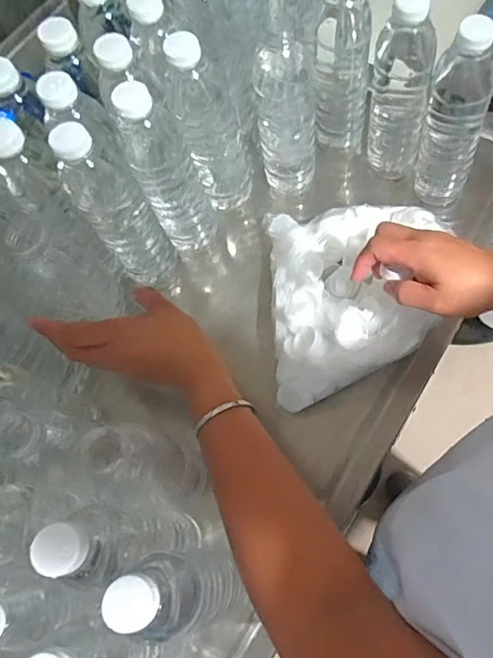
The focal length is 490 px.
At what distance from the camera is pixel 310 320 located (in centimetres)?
49.8

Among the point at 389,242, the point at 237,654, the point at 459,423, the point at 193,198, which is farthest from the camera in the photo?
the point at 459,423

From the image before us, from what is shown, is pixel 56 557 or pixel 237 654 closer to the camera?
pixel 56 557

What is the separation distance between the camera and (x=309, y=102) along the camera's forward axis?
0.530 m

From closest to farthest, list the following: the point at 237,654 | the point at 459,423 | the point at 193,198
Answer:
the point at 237,654, the point at 193,198, the point at 459,423

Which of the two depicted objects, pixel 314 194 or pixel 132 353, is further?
pixel 314 194

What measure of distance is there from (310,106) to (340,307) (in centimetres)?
22.2

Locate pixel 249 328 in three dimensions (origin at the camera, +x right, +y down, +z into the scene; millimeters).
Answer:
(8, 2, 591)

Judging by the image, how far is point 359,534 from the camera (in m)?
1.226

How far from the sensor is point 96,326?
437 mm

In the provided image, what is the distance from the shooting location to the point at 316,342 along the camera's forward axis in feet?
1.567

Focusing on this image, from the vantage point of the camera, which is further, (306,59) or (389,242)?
(306,59)

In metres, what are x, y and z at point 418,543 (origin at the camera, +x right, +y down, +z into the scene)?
(0.107, 0.133, 0.280)

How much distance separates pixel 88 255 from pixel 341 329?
26.5 cm

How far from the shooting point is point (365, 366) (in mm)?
481

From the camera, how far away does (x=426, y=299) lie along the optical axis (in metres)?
0.386

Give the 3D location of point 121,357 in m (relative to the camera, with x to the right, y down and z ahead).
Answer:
(-0.103, 0.026, 0.435)

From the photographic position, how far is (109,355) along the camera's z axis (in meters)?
0.438

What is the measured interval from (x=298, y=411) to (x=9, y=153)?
1.141 feet

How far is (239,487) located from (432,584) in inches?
5.71

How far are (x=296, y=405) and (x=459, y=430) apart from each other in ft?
3.684

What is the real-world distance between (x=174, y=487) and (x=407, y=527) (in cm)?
27.8

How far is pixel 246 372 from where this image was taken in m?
0.572
